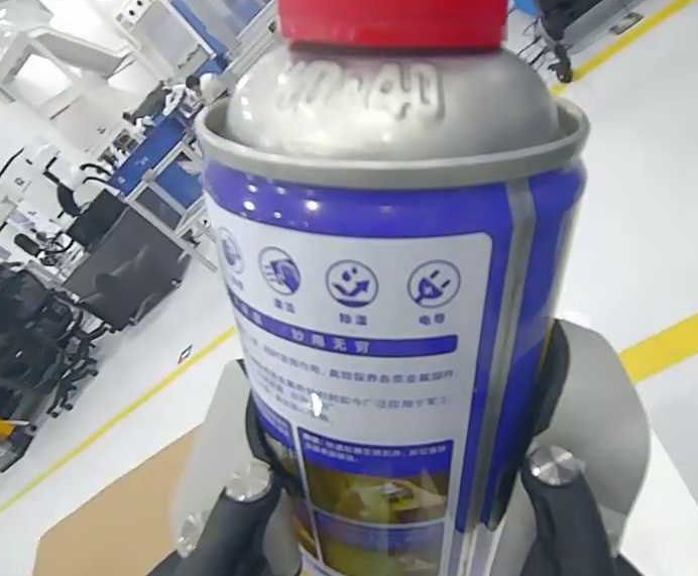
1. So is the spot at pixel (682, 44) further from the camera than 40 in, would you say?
yes
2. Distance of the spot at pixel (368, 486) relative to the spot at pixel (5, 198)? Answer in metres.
5.666 m
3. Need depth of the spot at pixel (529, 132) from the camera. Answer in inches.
2.7 in
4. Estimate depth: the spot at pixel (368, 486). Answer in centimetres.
8.5 cm
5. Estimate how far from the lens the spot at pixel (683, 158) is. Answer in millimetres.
1358 mm
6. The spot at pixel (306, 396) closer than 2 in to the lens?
no
